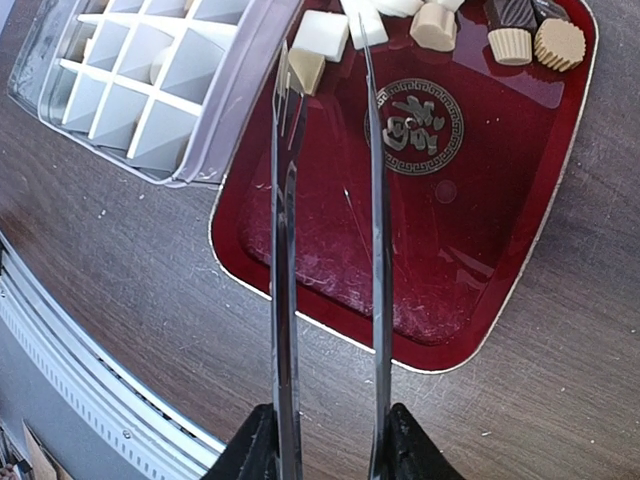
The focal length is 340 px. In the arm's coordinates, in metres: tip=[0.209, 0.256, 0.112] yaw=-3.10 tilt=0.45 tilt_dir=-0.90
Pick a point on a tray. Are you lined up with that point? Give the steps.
Tray: at (474, 180)
Going straight down, the gripper lands at: (377, 324)
Gap right in the picture ~ 0.053 m
Gap up in the picture ~ 0.079 m
Picture right, in the arm's axes = (cos(yaw), sin(yaw)) = (cos(-3.10), sin(-3.10)) = (-0.999, -0.042)
Picture up, in the arm's axes = (-sin(yaw), cos(yaw)) = (0.042, -0.999)
Move = gap right * picture right + gap up * picture up = 0.053 * (-0.999, -0.042) + 0.079 * (0.042, -0.999) = (-0.050, -0.081) m
Target = tip + move = (0.209, 0.256) + (-0.050, -0.081) = (0.159, 0.175) m
Length of the move = sqrt((-0.050)**2 + (-0.081)**2) = 0.095 m
Lined up (within 0.02 m)? 0.095 >= 0.02, so no
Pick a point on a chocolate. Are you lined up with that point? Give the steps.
Chocolate: at (505, 14)
Going straight down, the gripper lands at: (377, 324)
Gap right in the picture ~ 0.079 m
Gap up in the picture ~ 0.170 m
Picture right, in the arm's axes = (cos(yaw), sin(yaw)) = (cos(-3.10), sin(-3.10)) = (-0.999, -0.042)
Picture up, in the arm's axes = (-sin(yaw), cos(yaw)) = (0.042, -0.999)
Move = gap right * picture right + gap up * picture up = 0.079 * (-0.999, -0.042) + 0.170 * (0.042, -0.999) = (-0.072, -0.173) m
Target = tip + move = (0.209, 0.256) + (-0.072, -0.173) = (0.137, 0.083) m
Length of the move = sqrt((-0.072)**2 + (-0.173)**2) = 0.187 m
Lined up (within 0.02 m)? 0.187 >= 0.02, so no
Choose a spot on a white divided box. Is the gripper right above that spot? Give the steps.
White divided box: at (141, 62)
Going straight down, the gripper lands at: (377, 324)
Gap right in the picture ~ -0.143 m
Gap up in the picture ~ 0.167 m
Picture right, in the arm's axes = (cos(yaw), sin(yaw)) = (cos(-3.10), sin(-3.10)) = (-0.999, -0.042)
Picture up, in the arm's axes = (-sin(yaw), cos(yaw)) = (0.042, -0.999)
Move = gap right * picture right + gap up * picture up = -0.143 * (-0.999, -0.042) + 0.167 * (0.042, -0.999) = (0.150, -0.161) m
Target = tip + move = (0.209, 0.256) + (0.150, -0.161) = (0.359, 0.095) m
Length of the move = sqrt(0.150**2 + (-0.161)**2) = 0.220 m
Lined up (within 0.02 m)? 0.220 >= 0.02, so no
